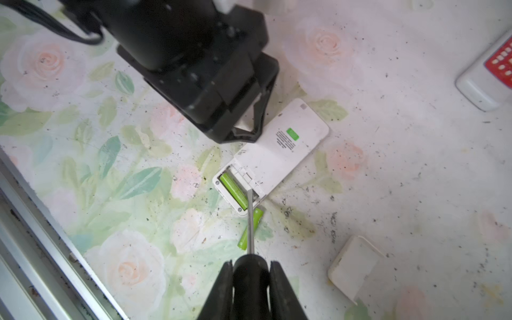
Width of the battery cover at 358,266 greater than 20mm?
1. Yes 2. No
1
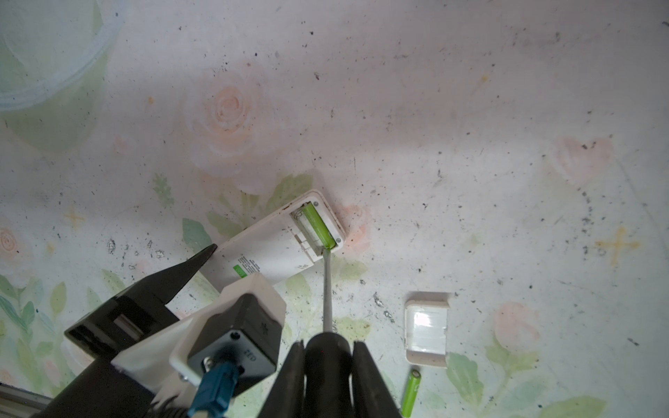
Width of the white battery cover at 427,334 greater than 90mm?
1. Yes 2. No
2
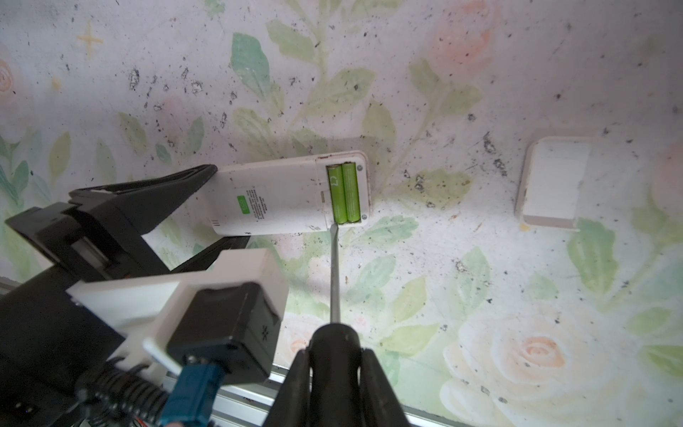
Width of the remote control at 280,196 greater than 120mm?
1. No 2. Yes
1
